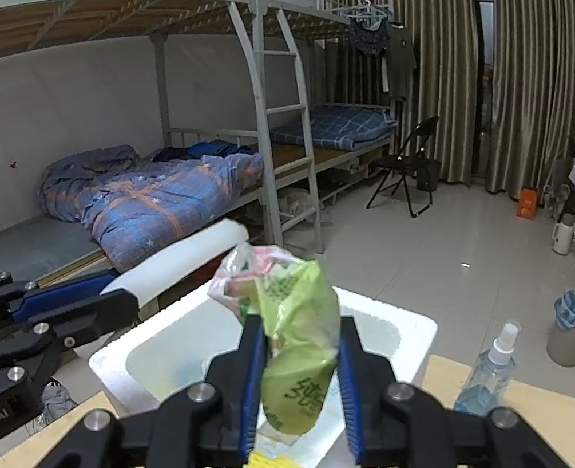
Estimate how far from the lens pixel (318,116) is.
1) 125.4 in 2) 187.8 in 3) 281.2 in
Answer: 1
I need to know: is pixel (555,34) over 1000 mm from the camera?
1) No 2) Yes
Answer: 2
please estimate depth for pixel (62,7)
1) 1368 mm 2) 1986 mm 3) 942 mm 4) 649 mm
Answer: 3
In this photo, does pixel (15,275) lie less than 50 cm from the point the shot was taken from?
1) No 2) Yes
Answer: 1
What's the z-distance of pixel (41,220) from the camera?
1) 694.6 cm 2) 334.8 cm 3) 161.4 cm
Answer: 3
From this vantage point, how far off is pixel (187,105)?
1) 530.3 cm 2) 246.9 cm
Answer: 2
